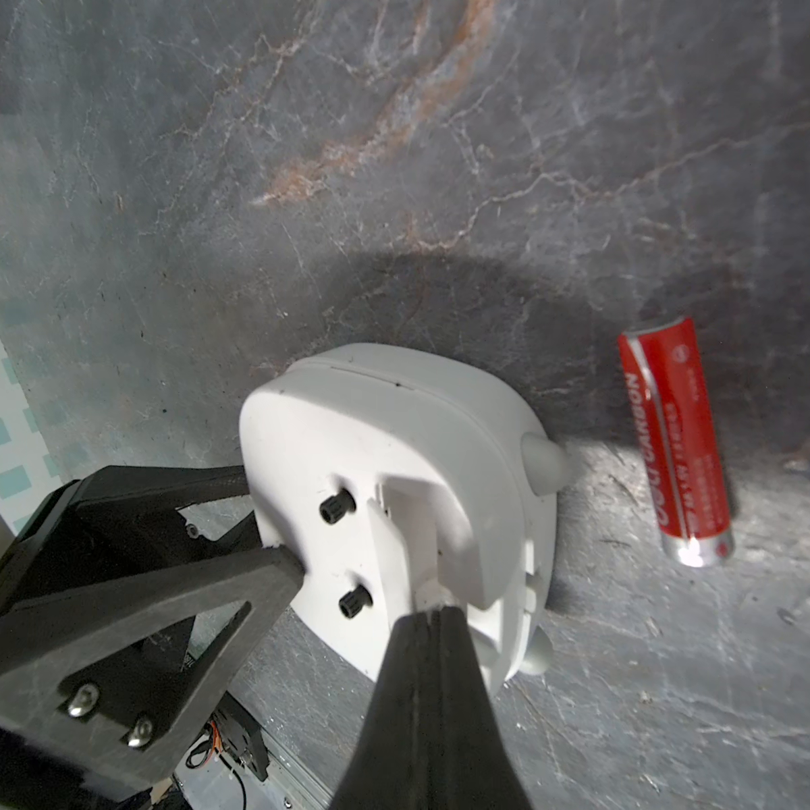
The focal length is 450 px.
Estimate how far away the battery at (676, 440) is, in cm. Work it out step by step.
Real span ≈ 4.8 cm
Edge pixels: (653, 326), (703, 566)
Apparent span = sqrt((703 - 653)^2 + (566 - 326)^2) = 245 px
Depth = focal length * real span / apparent span = 450 * 4.8 / 245 = 8.8 cm
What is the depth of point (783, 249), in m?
0.079
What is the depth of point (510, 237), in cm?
10.7
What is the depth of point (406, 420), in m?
0.103
